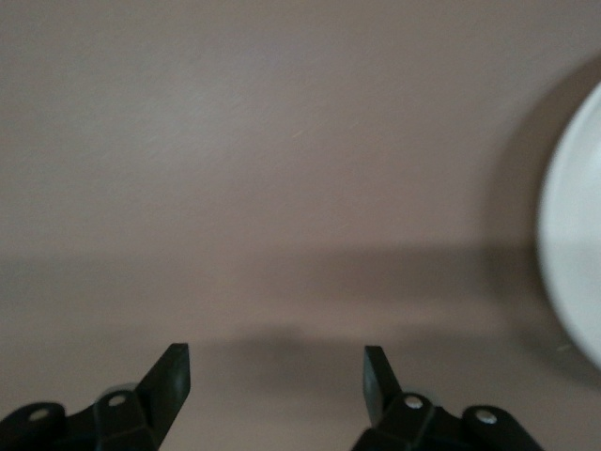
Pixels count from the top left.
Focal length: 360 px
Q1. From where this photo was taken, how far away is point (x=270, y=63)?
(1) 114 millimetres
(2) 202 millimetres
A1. (2)

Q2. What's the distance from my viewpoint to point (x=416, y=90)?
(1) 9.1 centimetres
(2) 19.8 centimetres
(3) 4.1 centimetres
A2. (2)

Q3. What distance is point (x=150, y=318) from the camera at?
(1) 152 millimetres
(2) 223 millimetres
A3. (2)

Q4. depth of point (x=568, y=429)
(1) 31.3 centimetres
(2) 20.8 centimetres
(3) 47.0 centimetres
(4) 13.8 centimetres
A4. (2)

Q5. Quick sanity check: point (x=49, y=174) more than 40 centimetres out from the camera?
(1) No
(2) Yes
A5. (1)

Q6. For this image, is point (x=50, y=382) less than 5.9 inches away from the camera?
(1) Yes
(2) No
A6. (2)

